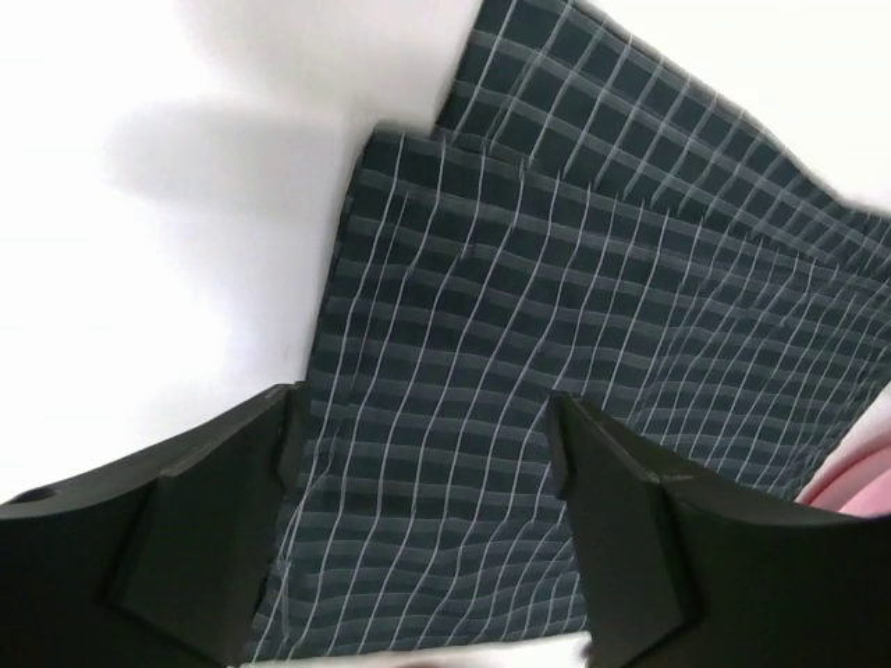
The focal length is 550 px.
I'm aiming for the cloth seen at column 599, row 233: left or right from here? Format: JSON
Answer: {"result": "right"}
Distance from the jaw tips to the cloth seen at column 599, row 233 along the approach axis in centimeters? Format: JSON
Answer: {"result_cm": 9.8}
